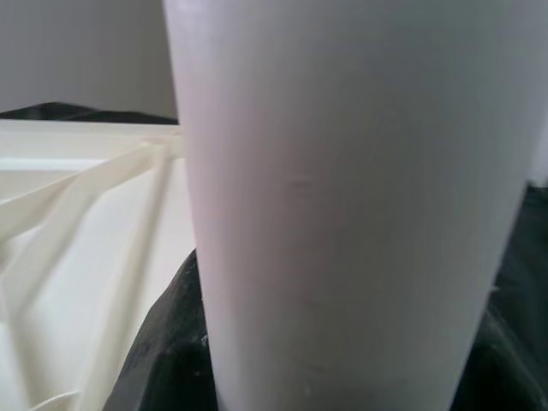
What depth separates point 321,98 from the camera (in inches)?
1.70

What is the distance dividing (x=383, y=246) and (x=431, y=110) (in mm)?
19

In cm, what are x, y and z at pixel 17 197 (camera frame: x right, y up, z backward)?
(-24.5, 0.5, -33.1)

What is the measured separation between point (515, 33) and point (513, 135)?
0.087ft

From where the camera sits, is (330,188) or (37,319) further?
(37,319)

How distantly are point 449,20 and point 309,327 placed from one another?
0.046m

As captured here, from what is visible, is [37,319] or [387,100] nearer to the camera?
[387,100]

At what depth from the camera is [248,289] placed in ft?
0.180

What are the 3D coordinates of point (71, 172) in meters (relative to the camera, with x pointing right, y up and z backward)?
(-0.218, 0.033, -0.373)

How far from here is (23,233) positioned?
0.968ft

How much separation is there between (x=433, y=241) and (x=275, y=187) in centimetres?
2.4

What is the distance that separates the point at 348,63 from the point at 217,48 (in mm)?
18

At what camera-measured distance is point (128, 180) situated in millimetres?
384

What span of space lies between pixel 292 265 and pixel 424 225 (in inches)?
0.77

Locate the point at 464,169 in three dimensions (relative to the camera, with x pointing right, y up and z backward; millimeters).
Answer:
(26, 5, -46)

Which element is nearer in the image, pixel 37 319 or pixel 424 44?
pixel 424 44

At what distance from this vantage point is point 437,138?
4.4 cm

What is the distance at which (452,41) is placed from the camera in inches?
1.58

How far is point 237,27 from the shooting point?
4.3cm

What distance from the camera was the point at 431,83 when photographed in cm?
4.2

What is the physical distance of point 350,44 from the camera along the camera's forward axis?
0.133 feet
